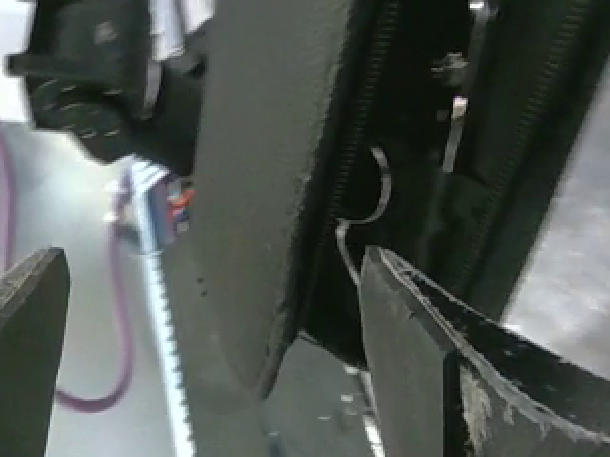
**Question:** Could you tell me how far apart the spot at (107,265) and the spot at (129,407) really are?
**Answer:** around 0.113 metres

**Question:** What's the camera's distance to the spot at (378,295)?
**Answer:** around 0.138 metres

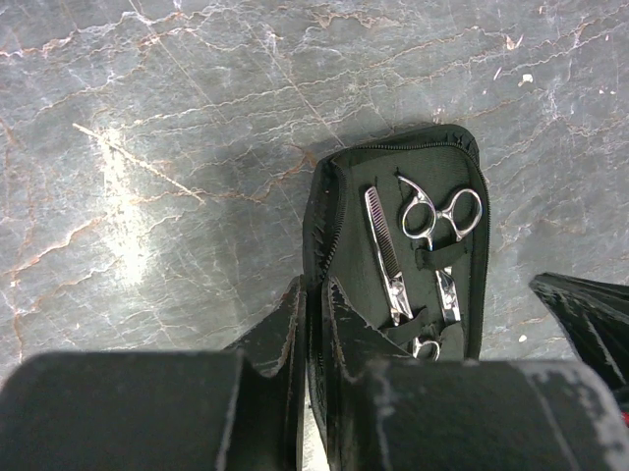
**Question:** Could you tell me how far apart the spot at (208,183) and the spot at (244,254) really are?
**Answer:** around 0.046 metres

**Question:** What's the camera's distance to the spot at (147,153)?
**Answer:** around 0.191 metres

